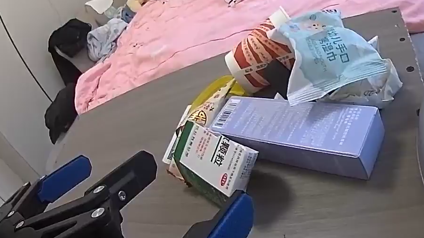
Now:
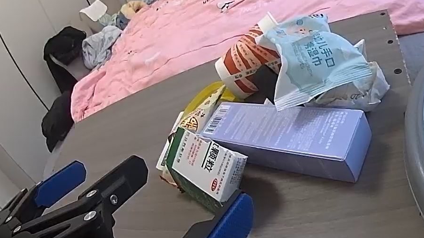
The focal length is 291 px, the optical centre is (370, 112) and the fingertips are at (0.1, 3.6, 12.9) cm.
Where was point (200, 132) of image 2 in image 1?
[209, 126]
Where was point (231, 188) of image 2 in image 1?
[241, 183]
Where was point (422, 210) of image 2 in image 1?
out of view
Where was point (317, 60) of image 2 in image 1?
[331, 55]
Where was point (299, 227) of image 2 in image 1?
[311, 224]
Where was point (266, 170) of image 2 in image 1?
[277, 166]
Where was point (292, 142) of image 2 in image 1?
[305, 137]
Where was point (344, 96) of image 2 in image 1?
[357, 92]
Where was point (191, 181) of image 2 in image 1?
[200, 175]
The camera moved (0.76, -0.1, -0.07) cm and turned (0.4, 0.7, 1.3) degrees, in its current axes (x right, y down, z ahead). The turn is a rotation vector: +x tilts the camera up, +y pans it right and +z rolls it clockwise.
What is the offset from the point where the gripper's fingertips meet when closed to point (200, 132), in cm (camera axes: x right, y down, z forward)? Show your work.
In image 1: (209, 126)
Lens distortion: too large to triangulate
Estimated depth ≈ 24.5 cm
Right of the camera ≈ -16.3 cm
Down from the camera ≈ 2.0 cm
From the fingertips = (right, down, depth) - fingertips = (-16.3, 2.0, 24.5) - (0.1, 3.6, 12.9) = (-16.4, -1.6, 11.6) cm
Is that point where the fingertips would close? no
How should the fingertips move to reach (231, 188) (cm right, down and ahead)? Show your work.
In image 1: (241, 183)
Lens distortion: too large to triangulate
Estimated depth ≈ 18.7 cm
Right of the camera ≈ -9.9 cm
Down from the camera ≈ 5.5 cm
From the fingertips = (right, down, depth) - fingertips = (-9.9, 5.5, 18.7) - (0.1, 3.6, 12.9) = (-10.0, 1.9, 5.8) cm
Is that point where the fingertips would close? no
